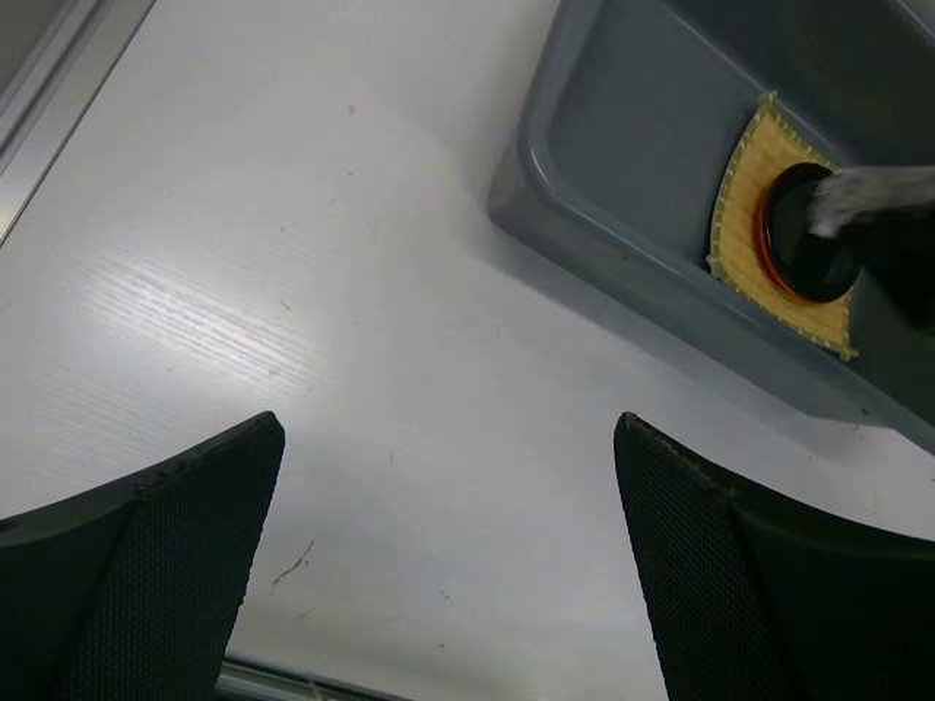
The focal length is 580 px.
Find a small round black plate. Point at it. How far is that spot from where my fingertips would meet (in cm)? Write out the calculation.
Where the fingertips would meet: at (444, 420), depth ≈ 14.9 cm
Small round black plate: at (820, 269), depth ≈ 60.6 cm
Forward = object depth - fingertip depth = 60.6 - 14.9 = 45.7 cm
Right of the fingertips ≈ 38.2 cm
Down from the fingertips ≈ -10.9 cm
Total distance = sqrt(forward^2 + right^2 + down^2) = sqrt(45.7^2 + 38.2^2 + (-10.9)^2) = 60.6 cm
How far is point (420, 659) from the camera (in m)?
0.453
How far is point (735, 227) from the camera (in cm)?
59.1
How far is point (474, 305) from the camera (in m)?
0.488
